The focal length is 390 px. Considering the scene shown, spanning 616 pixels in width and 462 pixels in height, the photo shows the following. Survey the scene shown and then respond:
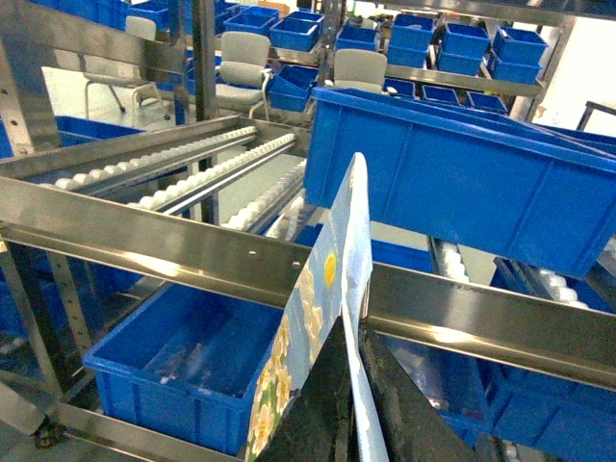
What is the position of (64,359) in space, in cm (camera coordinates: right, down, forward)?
(-61.7, 29.7, 94.8)

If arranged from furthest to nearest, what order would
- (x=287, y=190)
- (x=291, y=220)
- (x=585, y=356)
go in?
(x=287, y=190) > (x=291, y=220) > (x=585, y=356)

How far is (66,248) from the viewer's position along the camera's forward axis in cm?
57.0

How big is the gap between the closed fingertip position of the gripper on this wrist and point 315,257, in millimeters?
55

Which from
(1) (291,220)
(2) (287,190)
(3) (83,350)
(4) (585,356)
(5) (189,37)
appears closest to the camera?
(4) (585,356)

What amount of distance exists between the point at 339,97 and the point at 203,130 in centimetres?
73.7

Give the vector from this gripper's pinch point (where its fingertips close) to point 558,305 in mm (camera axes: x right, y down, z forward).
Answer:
(284, 58, 364)

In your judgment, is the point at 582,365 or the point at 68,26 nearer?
the point at 582,365

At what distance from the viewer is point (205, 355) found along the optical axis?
108.7 centimetres

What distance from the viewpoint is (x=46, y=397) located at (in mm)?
1082

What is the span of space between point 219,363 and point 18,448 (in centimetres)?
64.1

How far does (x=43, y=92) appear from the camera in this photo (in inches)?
25.62

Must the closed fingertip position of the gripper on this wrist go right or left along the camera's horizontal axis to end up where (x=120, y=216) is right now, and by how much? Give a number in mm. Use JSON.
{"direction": "left", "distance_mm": 272}

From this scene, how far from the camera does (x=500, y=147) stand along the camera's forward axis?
0.523 metres

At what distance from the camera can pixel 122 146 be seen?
2.731ft

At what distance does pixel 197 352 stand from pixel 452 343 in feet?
2.642

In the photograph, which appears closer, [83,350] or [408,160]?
[408,160]

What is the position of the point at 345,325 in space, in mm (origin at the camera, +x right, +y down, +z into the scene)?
(7, 20, 88)

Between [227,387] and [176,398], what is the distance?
0.817ft

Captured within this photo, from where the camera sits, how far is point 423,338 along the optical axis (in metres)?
0.504

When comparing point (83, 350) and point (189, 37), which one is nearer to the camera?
point (83, 350)

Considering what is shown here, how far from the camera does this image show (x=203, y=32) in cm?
113.2

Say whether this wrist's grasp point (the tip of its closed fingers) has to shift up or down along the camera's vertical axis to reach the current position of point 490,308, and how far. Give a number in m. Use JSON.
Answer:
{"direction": "down", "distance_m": 0.063}

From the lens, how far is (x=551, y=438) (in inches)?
33.05

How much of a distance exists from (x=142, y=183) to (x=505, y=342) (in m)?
0.741

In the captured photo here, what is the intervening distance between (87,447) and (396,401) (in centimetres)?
138.7

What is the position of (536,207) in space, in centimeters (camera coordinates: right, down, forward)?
(31.2, -4.5, 54.5)
